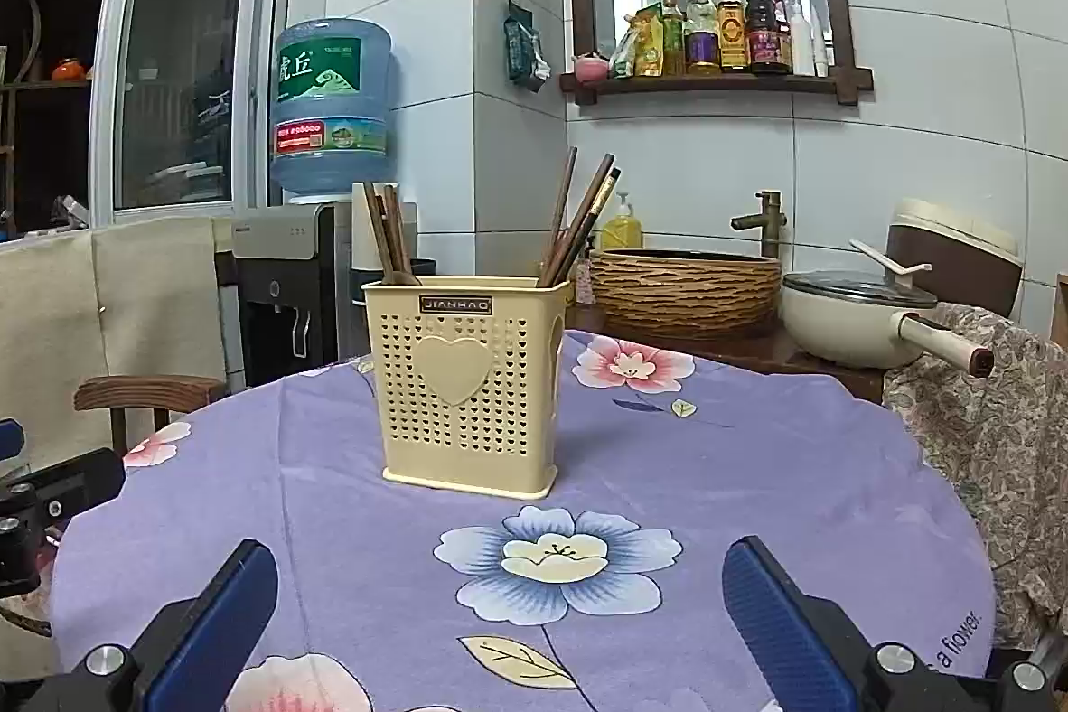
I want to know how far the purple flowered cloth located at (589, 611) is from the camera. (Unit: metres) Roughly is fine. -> 0.27m.
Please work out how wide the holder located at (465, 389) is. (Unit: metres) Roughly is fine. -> 0.14m.
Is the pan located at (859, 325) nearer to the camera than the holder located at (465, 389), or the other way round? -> The holder.
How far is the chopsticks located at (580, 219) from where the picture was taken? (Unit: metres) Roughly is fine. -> 0.39m.
